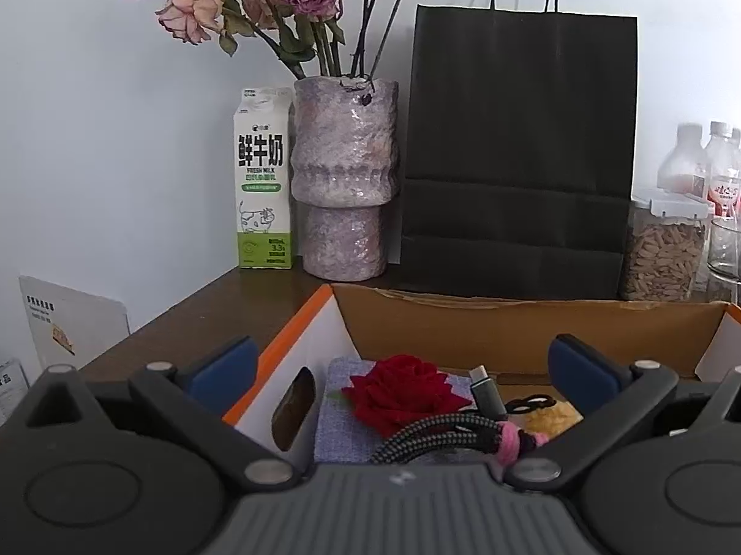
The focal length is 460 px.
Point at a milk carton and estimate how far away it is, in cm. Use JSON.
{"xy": [263, 240], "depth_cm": 57.8}
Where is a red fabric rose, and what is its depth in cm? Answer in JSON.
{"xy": [403, 389], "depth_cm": 20.7}
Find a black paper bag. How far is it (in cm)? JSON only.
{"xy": [522, 104], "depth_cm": 47.8}
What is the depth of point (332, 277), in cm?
55.6
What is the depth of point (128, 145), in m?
0.704
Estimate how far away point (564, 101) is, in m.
0.465
